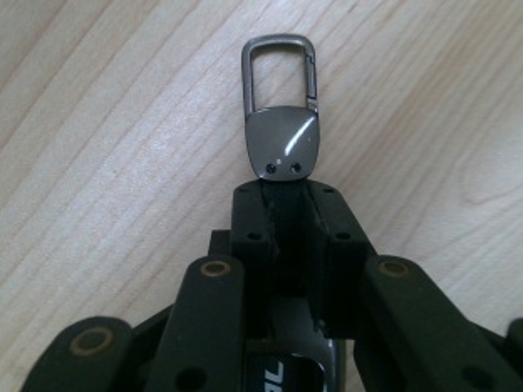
**Question:** Check whether the metal carabiner clip measures more than 5 centimetres from side to side.
**Answer:** No

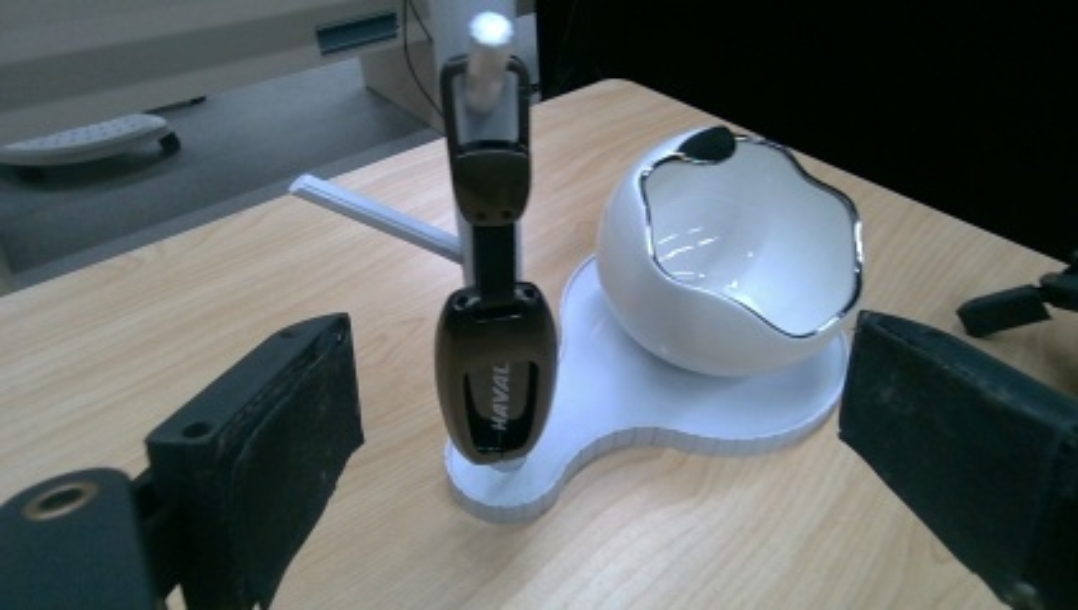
**Question:** Check whether the bowl measures more than 20 centimetres from side to side.
**Answer:** No

